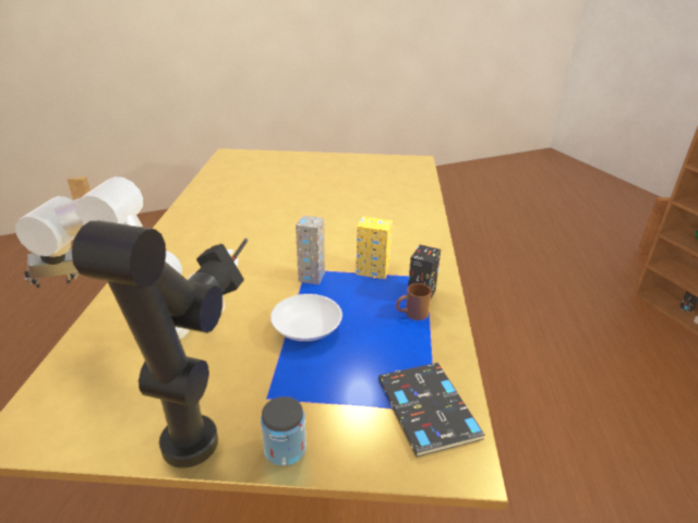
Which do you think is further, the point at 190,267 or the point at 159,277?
the point at 190,267

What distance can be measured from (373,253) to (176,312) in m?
0.801

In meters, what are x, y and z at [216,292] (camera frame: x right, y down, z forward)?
(-0.249, 0.058, 0.956)

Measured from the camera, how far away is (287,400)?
3.427ft

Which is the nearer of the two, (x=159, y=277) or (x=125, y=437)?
(x=159, y=277)

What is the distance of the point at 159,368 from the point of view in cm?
90.7

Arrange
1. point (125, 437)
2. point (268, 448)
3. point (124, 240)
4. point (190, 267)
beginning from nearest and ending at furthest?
point (124, 240) < point (268, 448) < point (125, 437) < point (190, 267)

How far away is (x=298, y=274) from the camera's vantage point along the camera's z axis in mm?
1600

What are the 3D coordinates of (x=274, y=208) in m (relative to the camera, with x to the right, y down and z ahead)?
(-0.302, -0.214, 2.058)

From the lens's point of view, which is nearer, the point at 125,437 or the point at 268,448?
the point at 268,448

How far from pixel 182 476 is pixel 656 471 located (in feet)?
5.448

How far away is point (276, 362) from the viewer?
1.306 metres

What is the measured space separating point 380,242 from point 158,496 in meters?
1.128

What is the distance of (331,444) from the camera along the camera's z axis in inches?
43.10

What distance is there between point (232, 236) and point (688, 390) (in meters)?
1.980

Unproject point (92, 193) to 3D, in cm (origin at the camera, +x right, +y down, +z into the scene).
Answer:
(-58.4, -15.5, 115.9)

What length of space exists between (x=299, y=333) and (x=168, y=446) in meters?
0.459

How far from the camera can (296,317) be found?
1454 millimetres

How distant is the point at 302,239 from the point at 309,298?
181 mm

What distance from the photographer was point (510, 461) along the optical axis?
1.840 metres

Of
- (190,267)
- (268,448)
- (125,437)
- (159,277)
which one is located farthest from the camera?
(190,267)

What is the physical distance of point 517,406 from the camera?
6.752 feet

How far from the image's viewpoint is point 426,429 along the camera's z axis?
43.80 inches
